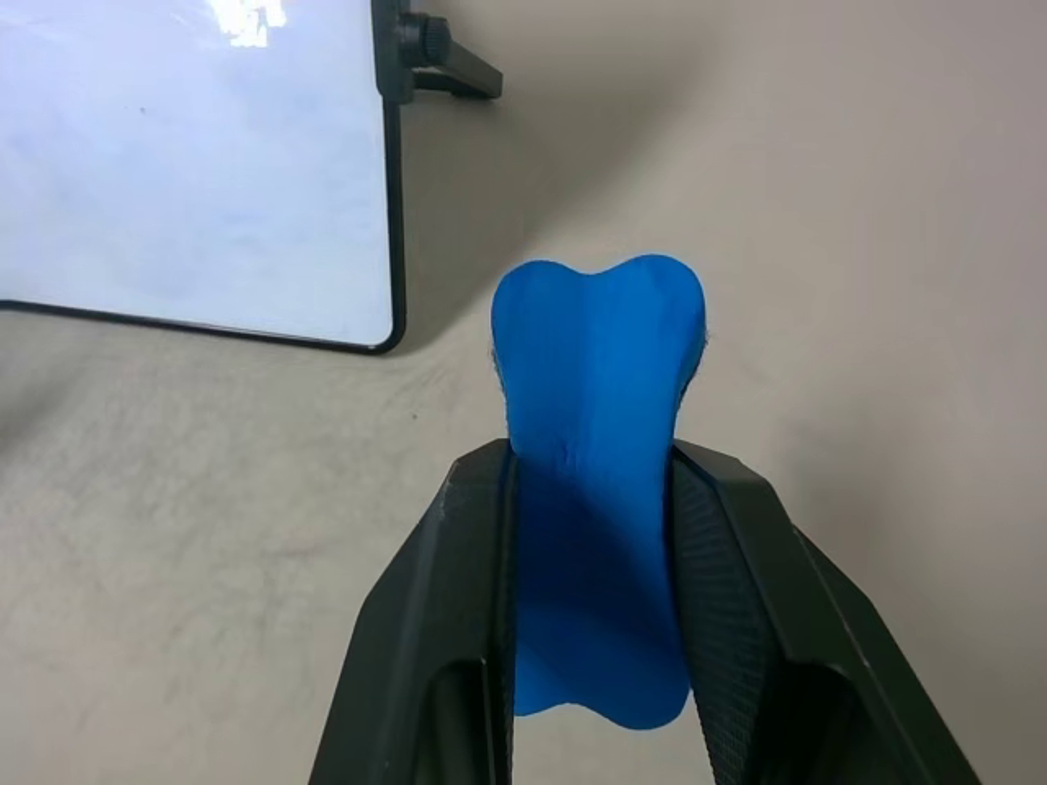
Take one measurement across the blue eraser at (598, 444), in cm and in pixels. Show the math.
Real size: about 6.2 cm
Edges: (598, 273), (598, 712)
Size in pixels = 712 - 273 = 439 px
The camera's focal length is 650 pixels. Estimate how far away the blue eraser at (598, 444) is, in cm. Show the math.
Depth = focal length * real size / size in pixels = 650 * 6.2 / 439 = 9.2 cm
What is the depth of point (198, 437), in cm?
23.0
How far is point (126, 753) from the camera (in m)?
0.19
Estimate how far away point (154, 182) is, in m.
0.22
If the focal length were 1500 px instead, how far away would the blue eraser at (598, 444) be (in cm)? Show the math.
Depth = focal length * real size / size in pixels = 1500 * 6.2 / 439 = 21.2 cm
